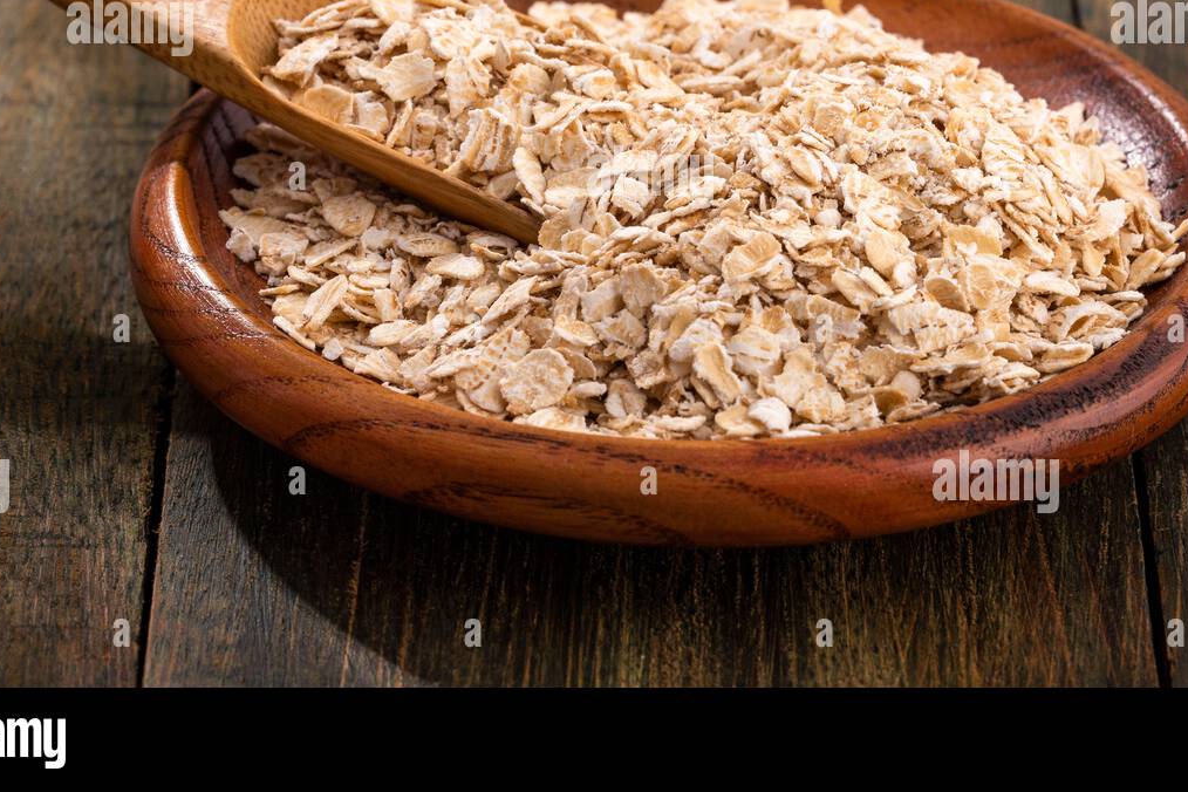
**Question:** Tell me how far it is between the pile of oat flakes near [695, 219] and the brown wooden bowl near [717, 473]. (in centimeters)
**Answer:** ~4.2 centimeters

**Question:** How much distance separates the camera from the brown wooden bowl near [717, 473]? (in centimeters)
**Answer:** ~31.0 centimeters

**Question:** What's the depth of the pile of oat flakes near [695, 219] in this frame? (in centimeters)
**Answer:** ~33.8 centimeters

